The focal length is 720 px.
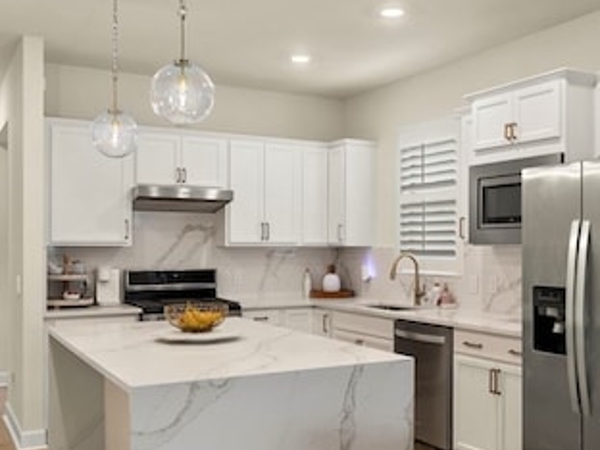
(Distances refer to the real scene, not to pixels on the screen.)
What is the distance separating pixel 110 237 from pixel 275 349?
2.69 m

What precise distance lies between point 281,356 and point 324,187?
349 cm

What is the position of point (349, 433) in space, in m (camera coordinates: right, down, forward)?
(0.18, 0.78, 2.64)

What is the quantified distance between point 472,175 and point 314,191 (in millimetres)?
1914

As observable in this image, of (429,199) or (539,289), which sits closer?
(539,289)

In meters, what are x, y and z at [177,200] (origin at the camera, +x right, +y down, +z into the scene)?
(-0.89, -0.17, 5.47)

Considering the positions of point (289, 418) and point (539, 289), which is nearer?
point (289, 418)

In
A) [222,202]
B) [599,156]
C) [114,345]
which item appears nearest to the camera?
[114,345]

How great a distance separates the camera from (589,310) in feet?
10.2

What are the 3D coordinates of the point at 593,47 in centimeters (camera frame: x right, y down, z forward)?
(169, -102, 405)

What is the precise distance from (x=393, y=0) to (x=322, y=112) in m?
2.64

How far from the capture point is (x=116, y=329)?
365cm

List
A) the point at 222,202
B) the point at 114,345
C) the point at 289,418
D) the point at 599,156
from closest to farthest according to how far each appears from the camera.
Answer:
the point at 289,418
the point at 114,345
the point at 599,156
the point at 222,202

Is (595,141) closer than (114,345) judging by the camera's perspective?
No

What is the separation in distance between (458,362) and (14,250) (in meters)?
3.23

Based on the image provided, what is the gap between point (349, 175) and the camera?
6009 millimetres

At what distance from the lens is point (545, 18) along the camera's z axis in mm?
4193

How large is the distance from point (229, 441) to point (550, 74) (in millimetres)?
2601

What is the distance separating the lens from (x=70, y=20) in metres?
4.50

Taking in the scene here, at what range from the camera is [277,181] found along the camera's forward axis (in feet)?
19.6

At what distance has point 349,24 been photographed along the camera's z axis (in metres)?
4.45

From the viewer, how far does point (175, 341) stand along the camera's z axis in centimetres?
322

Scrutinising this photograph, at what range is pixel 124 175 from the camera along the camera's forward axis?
539 centimetres
